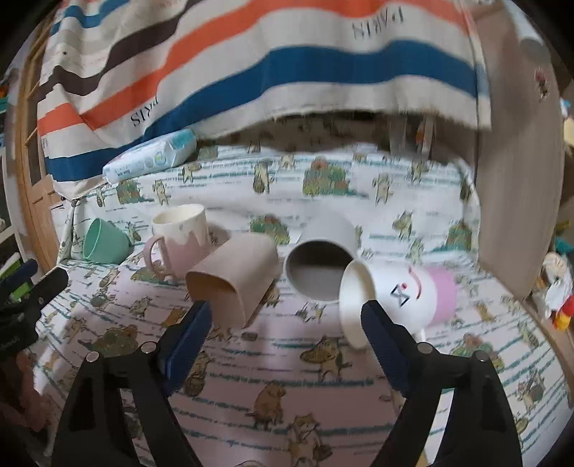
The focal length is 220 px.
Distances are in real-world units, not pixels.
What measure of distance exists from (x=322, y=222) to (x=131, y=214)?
392mm

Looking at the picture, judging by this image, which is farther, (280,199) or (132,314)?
(280,199)

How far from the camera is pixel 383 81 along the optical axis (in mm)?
258

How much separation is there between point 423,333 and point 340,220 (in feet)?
0.569

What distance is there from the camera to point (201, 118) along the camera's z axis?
36.0 cm

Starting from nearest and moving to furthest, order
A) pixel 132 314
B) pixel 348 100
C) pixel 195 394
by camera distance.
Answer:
1. pixel 195 394
2. pixel 132 314
3. pixel 348 100

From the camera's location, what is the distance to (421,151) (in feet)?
0.964

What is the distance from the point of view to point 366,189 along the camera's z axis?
338 millimetres

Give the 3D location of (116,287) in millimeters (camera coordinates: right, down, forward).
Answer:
(-280, 73, 277)

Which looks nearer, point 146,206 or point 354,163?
point 354,163

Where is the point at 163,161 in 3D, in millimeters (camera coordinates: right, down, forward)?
(-224, -146, 336)

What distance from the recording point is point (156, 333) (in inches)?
8.02

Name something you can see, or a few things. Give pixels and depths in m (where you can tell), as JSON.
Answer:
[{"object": "grey cup", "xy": [319, 267], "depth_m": 0.288}, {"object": "tan cup", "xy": [233, 278], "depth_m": 0.195}, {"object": "green cup", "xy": [104, 242], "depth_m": 0.328}, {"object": "wooden panel", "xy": [517, 179]}]

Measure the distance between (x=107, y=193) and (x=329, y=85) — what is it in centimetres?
49.1

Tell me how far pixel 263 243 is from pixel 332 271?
0.313ft

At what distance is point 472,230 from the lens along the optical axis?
31.7 centimetres

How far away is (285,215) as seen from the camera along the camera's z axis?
14.43 inches

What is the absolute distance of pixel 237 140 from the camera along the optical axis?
0.455m
